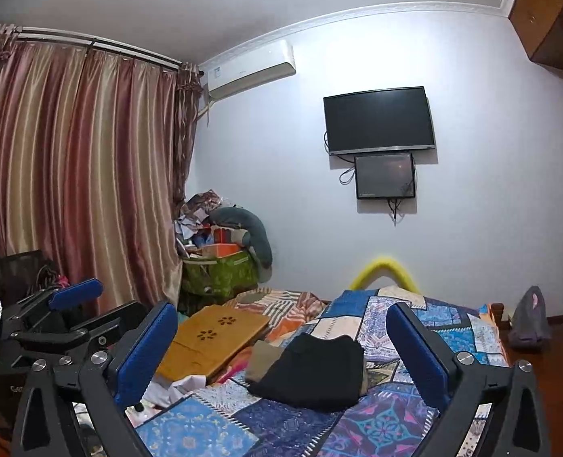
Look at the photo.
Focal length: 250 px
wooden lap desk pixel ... (215,341)
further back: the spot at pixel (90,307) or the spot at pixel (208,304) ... the spot at pixel (208,304)
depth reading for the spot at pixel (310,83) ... 1.72 meters
